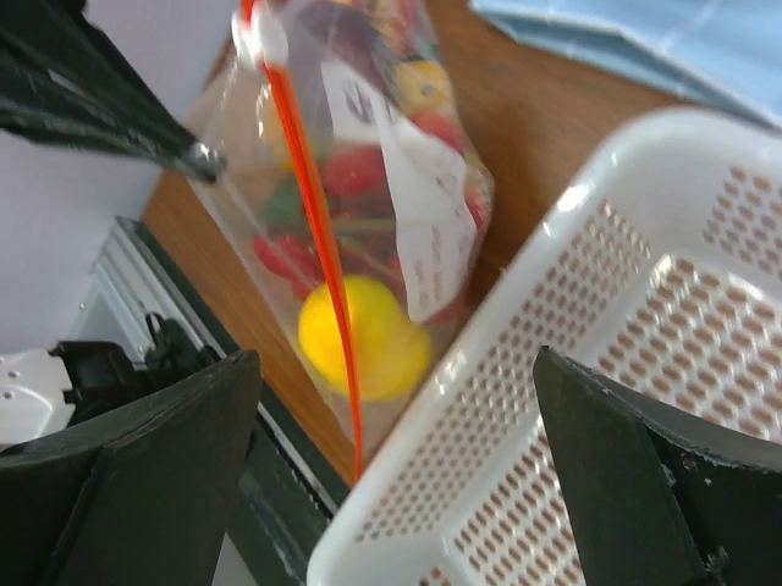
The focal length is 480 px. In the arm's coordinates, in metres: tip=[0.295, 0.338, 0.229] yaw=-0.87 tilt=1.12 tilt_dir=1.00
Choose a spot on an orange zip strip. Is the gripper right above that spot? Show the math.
Orange zip strip: at (308, 176)
Spot straight below the gripper: (562, 368)
Offset right in the image ≈ -0.031 m
Offset up in the image ≈ 0.064 m
Image right, in the arm's axes = (cos(yaw), sin(yaw)) = (cos(-0.87), sin(-0.87)) = (0.645, -0.764)
Image up, in the arm's axes = (-sin(yaw), cos(yaw)) = (0.764, 0.645)
Move = offset right * image right + offset up * image up = -0.031 * (0.645, -0.764) + 0.064 * (0.764, 0.645) = (0.029, 0.065) m
Target = tip + move = (0.295, 0.338) + (0.029, 0.065) = (0.324, 0.403) m
Length of the move = sqrt(0.029^2 + 0.065^2) = 0.071 m
Lined up (within 0.02 m)? 0.071 >= 0.02, so no
